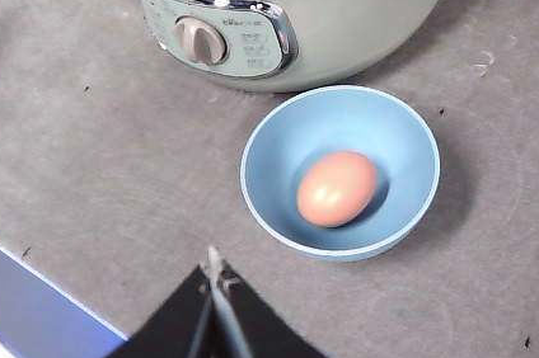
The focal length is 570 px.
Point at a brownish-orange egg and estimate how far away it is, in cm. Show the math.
Pixel: (337, 188)
Opposite edges: (313, 223), (360, 153)
Apparent size = sqrt((360 - 313)^2 + (223 - 153)^2) = 84 px
Real size ≈ 5.5 cm
Depth = focal length * real size / apparent size = 570 * 5.5 / 84 = 37.3 cm
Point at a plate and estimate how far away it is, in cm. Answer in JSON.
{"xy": [275, 150], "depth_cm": 39.1}
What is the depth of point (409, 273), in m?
0.364
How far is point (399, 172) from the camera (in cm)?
37.6
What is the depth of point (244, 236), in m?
0.406
